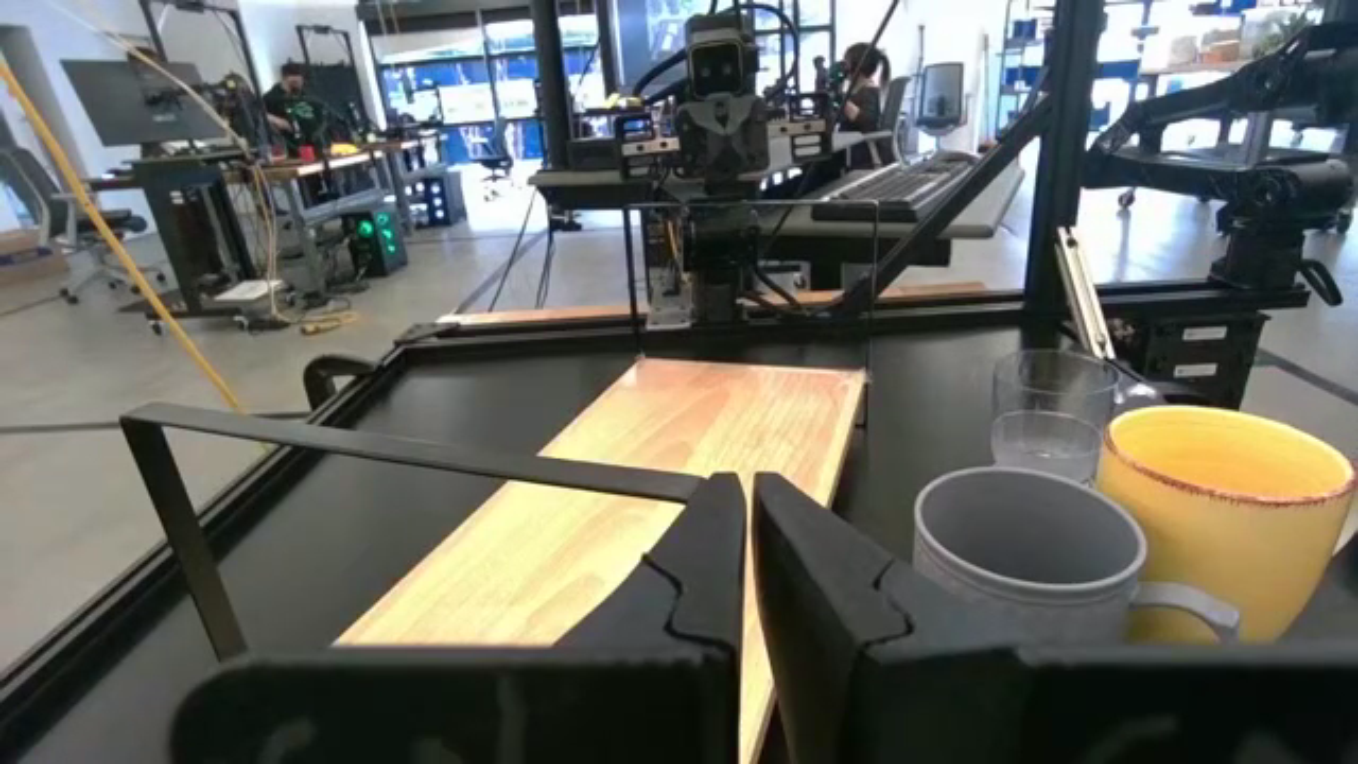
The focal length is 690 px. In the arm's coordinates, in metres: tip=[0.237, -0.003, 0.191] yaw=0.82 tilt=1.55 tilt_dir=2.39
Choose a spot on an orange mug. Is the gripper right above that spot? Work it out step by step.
Orange mug: pixel (1261, 512)
Spot straight below the gripper: below the image
Gap right in the image ~ 0.202 m
Gap up in the image ~ 0.127 m
Image right, in the arm's axes = (cos(yaw), sin(yaw)) = (cos(0.82), sin(0.82)) = (0.682, 0.731)
Image up, in the arm's axes = (-sin(yaw), cos(yaw)) = (-0.731, 0.682)
Move = gap right * image right + gap up * image up = 0.202 * (0.682, 0.731) + 0.127 * (-0.731, 0.682) = (0.045, 0.234) m
Target = tip + move = (0.237, -0.003) + (0.045, 0.234) = (0.282, 0.231) m
Distance to move = sqrt(0.045**2 + 0.234**2) = 0.238 m
Lined up (within 0.02 m)? 0.238 >= 0.02, so no
